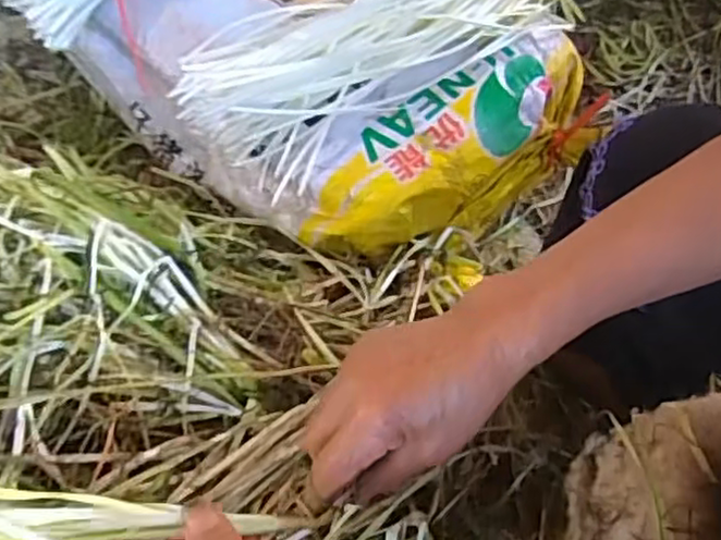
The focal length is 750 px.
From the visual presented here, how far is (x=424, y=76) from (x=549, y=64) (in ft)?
0.482

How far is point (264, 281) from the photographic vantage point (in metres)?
0.677

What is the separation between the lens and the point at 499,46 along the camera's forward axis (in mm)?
758

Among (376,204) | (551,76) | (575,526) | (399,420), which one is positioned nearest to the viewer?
(399,420)

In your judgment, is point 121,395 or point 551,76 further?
point 551,76

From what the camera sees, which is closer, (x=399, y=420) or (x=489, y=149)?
(x=399, y=420)

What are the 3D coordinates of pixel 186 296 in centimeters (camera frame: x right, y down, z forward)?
(-12.4, 1.9, 56.7)

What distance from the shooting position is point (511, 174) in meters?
0.798

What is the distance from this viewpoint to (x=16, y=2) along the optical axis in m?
0.764

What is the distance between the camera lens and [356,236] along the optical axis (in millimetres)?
710

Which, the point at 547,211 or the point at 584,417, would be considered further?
the point at 547,211

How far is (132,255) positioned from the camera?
1.865ft

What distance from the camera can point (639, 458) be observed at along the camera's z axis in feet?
1.907

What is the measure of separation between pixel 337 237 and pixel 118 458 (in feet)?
0.906

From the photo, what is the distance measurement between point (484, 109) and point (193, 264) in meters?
0.334

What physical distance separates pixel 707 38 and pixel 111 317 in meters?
0.858

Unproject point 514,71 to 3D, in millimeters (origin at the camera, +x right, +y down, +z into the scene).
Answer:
(158, -204, 747)

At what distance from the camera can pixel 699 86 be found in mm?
977

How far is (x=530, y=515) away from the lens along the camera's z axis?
689mm

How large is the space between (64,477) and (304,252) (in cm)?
29.1

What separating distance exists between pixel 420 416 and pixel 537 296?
83mm

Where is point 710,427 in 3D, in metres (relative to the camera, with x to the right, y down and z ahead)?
(0.276, 0.125, 0.562)

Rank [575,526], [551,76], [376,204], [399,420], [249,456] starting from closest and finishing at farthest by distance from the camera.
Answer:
[399,420], [249,456], [575,526], [376,204], [551,76]
